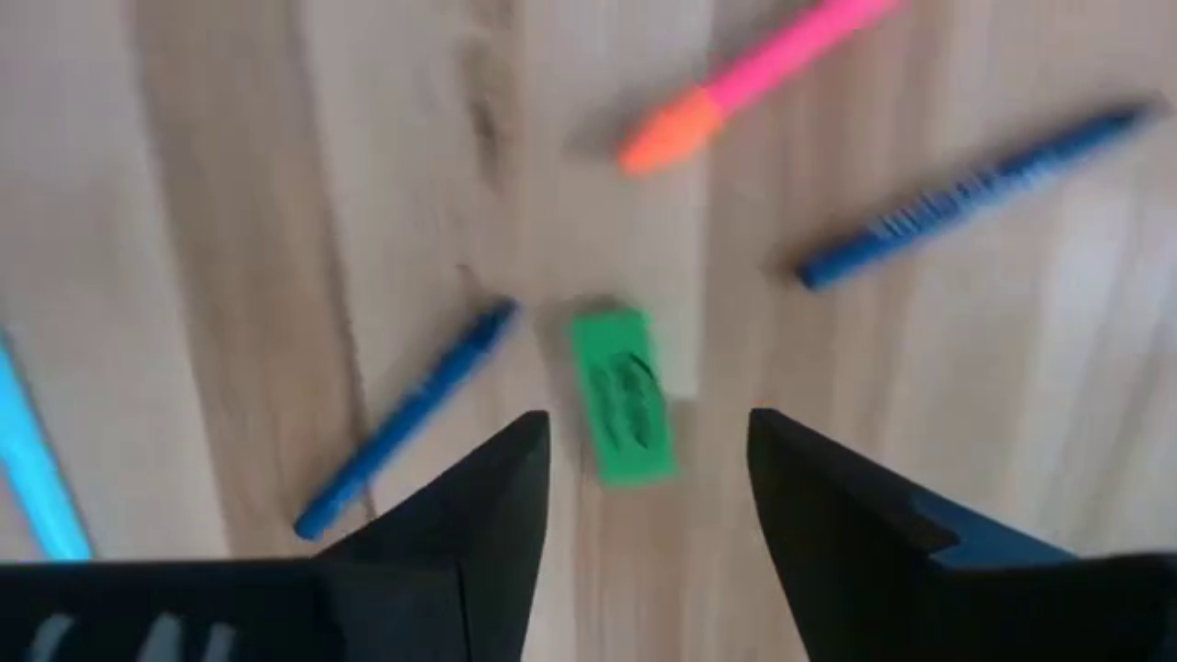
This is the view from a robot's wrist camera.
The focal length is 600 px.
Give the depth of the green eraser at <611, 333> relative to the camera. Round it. 0.15 m
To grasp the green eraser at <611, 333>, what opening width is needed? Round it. 0.02 m
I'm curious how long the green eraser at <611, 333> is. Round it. 0.05 m
